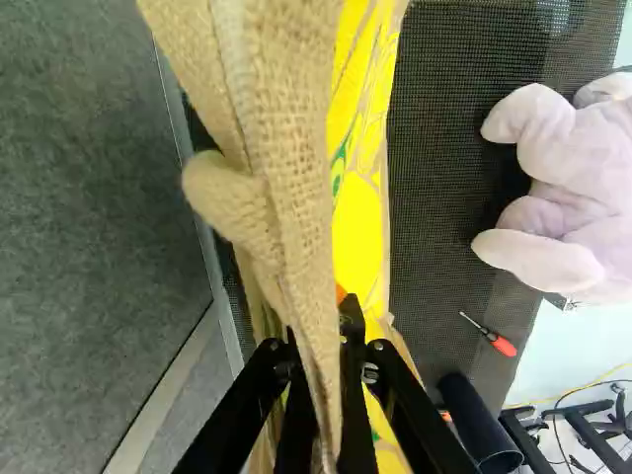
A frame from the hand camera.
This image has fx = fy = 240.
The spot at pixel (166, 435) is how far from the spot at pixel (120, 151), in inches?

12.5

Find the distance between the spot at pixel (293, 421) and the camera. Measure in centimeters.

9.1

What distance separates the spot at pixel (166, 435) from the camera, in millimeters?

268

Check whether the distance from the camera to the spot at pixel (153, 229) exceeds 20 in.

nope

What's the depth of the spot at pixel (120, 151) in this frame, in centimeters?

22.9

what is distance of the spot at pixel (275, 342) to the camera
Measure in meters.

0.130

